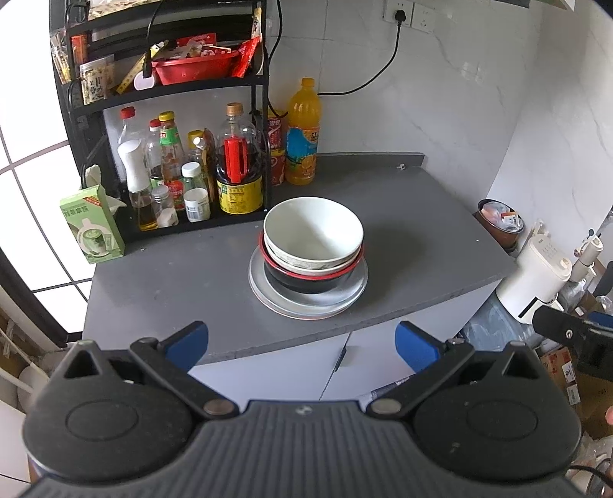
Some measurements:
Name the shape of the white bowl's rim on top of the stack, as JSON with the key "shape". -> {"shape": "round"}
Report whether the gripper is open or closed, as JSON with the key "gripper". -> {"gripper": "open"}
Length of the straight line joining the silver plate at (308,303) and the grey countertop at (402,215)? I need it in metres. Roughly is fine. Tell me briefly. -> They're about 0.41 m apart.
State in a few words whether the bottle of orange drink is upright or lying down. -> Standing upright
